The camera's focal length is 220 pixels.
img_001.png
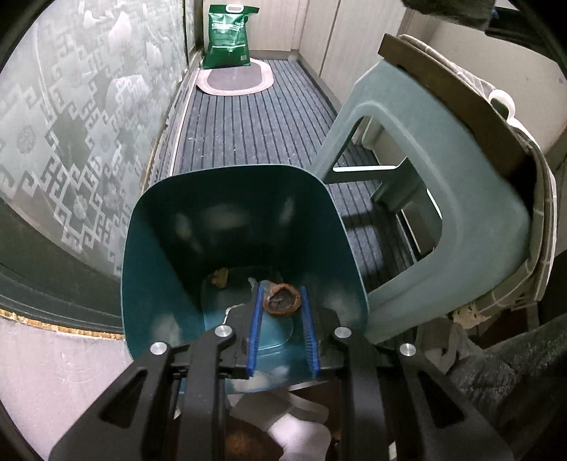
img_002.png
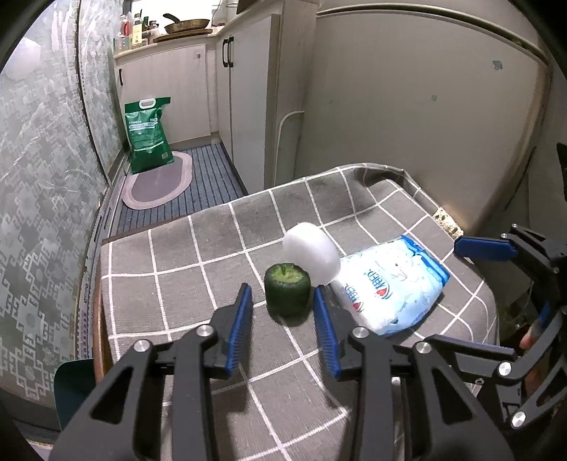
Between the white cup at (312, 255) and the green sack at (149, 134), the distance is 125 centimetres.
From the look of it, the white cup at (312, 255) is 11 centimetres from the camera.
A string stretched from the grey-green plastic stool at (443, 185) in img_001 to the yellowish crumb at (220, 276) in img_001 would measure 42 centimetres.
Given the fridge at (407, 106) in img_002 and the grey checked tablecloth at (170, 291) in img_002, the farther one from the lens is the fridge.
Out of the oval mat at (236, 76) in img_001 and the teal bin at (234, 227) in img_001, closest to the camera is the teal bin.
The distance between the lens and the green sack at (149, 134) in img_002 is 95 centimetres.
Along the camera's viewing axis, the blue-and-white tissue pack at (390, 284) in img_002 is 11 centimetres out.
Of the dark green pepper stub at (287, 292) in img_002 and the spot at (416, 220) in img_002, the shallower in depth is the dark green pepper stub at (287, 292) in img_002.
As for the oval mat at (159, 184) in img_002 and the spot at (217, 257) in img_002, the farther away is the oval mat at (159, 184) in img_002.
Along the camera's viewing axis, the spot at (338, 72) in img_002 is 28 centimetres out.
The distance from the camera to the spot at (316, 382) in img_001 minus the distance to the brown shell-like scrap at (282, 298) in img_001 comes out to 26 centimetres.
